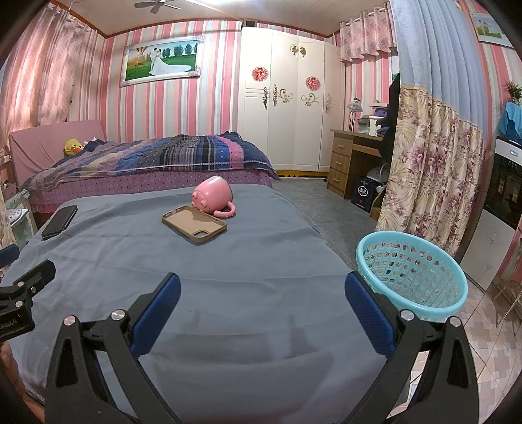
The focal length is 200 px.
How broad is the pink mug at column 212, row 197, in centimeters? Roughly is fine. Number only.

10

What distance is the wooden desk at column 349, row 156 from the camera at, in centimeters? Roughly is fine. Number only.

192

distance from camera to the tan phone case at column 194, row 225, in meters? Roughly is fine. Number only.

0.39

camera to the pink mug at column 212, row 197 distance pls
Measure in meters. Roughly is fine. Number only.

0.42

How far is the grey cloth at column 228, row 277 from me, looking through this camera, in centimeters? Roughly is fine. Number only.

27

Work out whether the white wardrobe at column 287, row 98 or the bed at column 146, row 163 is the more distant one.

white wardrobe

